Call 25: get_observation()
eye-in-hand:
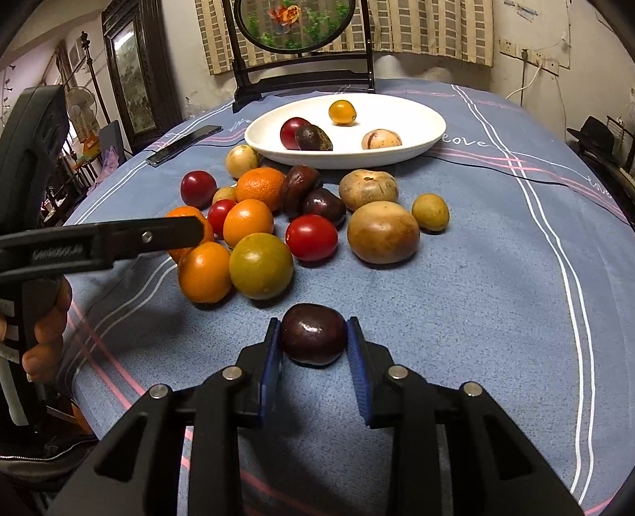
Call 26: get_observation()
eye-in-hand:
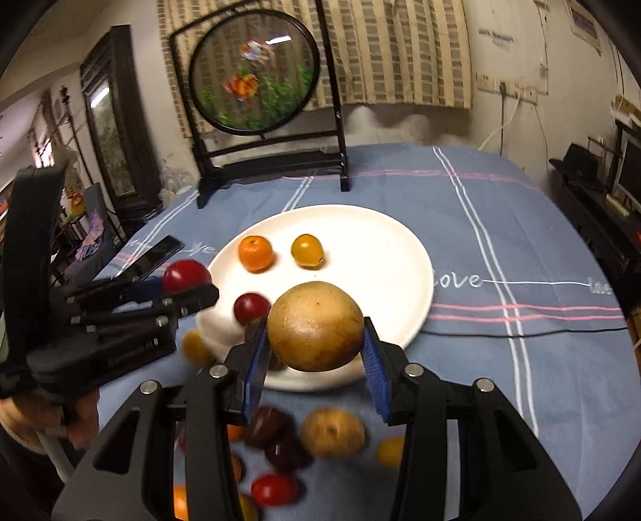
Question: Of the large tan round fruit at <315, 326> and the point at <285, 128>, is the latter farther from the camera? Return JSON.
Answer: {"answer": true}

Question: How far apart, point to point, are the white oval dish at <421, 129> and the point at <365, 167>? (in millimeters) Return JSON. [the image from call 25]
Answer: {"answer_mm": 134}

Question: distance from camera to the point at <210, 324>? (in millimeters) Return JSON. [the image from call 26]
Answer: {"answer_mm": 230}

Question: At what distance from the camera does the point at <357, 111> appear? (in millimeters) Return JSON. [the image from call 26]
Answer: {"answer_mm": 939}

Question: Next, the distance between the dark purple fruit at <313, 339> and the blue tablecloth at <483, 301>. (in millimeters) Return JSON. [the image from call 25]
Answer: {"answer_mm": 102}

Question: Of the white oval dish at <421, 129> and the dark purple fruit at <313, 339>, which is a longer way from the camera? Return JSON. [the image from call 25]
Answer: {"answer": "white oval dish"}

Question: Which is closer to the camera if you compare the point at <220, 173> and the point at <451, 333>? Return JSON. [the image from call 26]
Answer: {"answer": "point at <451, 333>"}

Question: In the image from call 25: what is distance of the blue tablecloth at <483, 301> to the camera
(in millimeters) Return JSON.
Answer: {"answer_mm": 124}

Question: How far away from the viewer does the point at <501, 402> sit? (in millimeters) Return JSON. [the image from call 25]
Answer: {"answer_mm": 83}

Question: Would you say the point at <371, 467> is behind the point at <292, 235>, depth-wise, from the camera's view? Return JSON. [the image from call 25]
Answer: {"answer": false}

